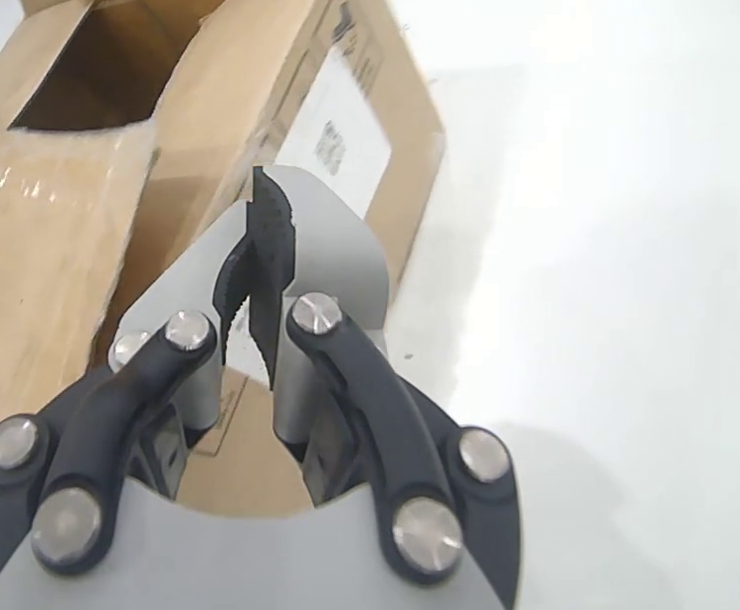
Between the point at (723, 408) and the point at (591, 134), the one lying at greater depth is the point at (591, 134).
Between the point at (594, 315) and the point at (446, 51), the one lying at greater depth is the point at (446, 51).
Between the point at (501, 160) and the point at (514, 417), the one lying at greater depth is the point at (501, 160).
